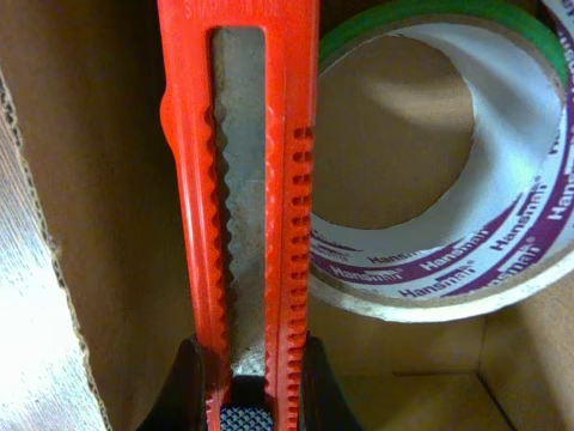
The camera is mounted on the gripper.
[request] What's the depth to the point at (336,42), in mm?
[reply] The camera is 95 millimetres from the point at (336,42).
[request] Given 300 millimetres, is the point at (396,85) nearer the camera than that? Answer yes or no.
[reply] yes
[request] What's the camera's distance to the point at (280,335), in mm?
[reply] Somewhere near 80 millimetres.
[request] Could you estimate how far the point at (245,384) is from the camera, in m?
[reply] Looks like 0.068 metres.
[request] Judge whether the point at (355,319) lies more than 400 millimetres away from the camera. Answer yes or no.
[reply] no
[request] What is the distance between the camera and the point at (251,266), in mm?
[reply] Depth: 77 millimetres.
